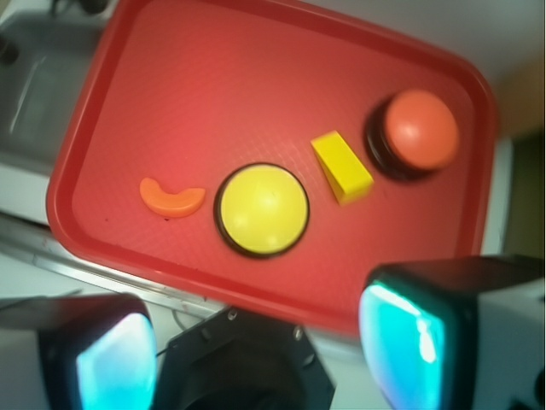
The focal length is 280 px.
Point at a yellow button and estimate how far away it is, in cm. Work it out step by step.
Location: (261, 210)
Opposite edges: (262, 163), (262, 258)
Size in pixels = 258 - 163 = 95 px
Physical size ~ 7.9 cm
Distance = focal length * physical size / size in pixels = 280 * 7.9 / 95 = 23.3 cm
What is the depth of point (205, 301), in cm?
25.3
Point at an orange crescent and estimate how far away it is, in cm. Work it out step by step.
Location: (171, 197)
Opposite edges: (140, 195), (200, 206)
Size in pixels = sqrt((200 - 140)**2 + (206 - 195)**2) = 61 px
Physical size ~ 5.5 cm
Distance = focal length * physical size / size in pixels = 280 * 5.5 / 61 = 25.2 cm
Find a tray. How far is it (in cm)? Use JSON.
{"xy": [256, 50], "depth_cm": 27.9}
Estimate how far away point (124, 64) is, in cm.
26.9
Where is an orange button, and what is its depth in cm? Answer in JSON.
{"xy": [419, 130], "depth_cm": 23.6}
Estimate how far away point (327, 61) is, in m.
0.282
